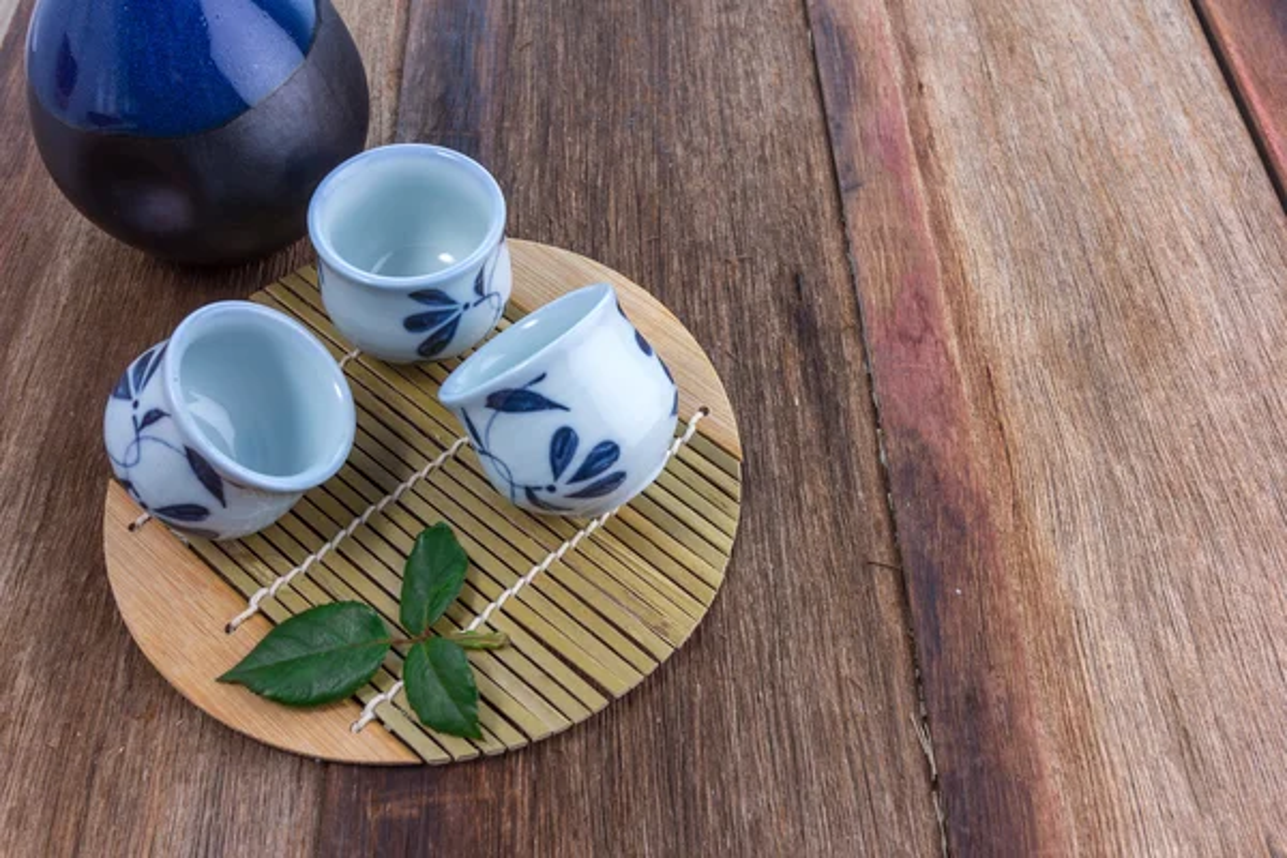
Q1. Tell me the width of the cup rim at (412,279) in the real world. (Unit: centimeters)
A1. 4.6 cm.

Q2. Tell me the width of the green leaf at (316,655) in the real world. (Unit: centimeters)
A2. 2.0 cm.

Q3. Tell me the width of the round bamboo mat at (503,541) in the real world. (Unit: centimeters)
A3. 14.7 cm.

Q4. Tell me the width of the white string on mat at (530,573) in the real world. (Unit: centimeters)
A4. 0.2 cm.

